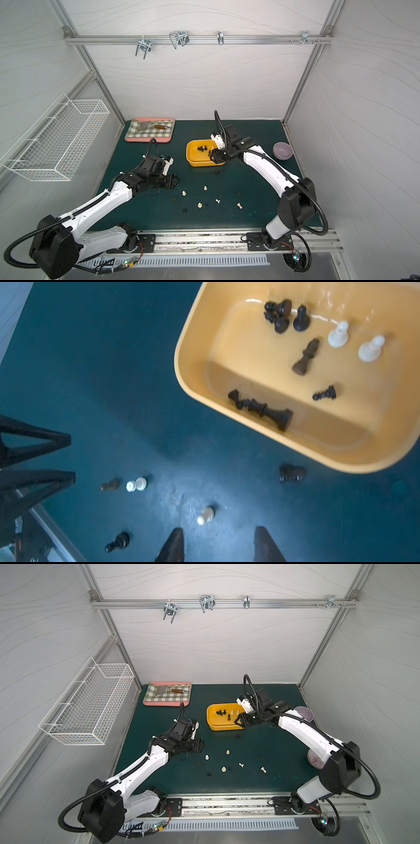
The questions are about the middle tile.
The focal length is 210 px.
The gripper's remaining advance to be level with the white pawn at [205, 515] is 5.2 inches.
